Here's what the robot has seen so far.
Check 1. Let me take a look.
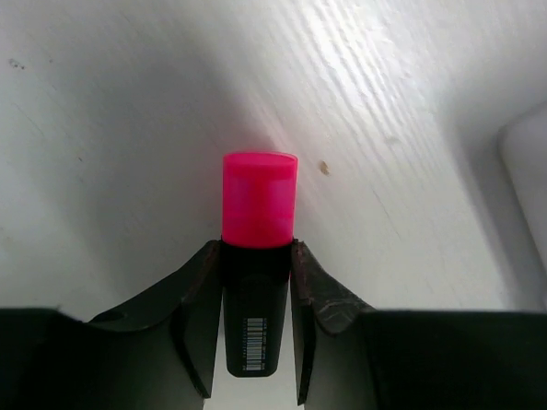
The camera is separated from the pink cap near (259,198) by 13 centimetres.
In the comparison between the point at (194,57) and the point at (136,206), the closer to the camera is the point at (194,57).
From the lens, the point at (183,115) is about 14 centimetres away.
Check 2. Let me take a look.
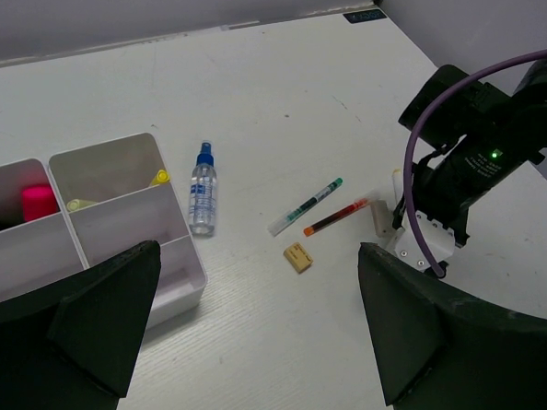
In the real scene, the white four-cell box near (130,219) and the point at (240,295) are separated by 15 centimetres, point to point.
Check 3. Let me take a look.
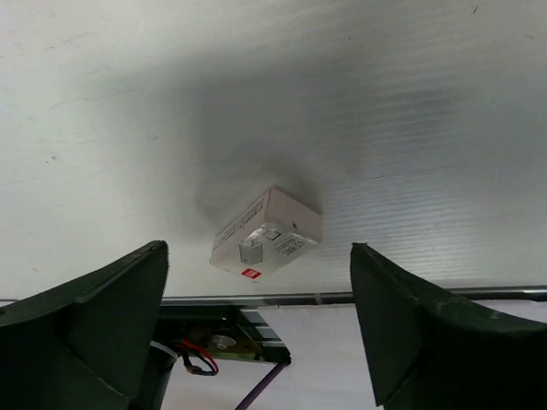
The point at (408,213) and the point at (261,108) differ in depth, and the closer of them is the point at (261,108).
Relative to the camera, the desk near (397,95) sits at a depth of 12 centimetres.
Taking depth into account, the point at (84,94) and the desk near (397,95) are 11 centimetres apart.
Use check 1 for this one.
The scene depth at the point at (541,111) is 14 centimetres.
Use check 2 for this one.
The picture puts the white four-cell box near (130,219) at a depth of 37 centimetres.
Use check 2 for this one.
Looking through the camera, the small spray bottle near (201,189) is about 46 centimetres away.
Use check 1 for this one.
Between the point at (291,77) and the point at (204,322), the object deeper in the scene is the point at (291,77).
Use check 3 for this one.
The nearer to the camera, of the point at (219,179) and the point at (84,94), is the point at (84,94).
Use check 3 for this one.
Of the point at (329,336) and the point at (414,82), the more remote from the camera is the point at (329,336).
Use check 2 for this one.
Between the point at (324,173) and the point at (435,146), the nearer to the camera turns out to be the point at (435,146).
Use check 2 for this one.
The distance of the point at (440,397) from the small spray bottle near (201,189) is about 41 centimetres.
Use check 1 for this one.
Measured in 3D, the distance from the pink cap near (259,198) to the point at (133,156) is 6 centimetres.
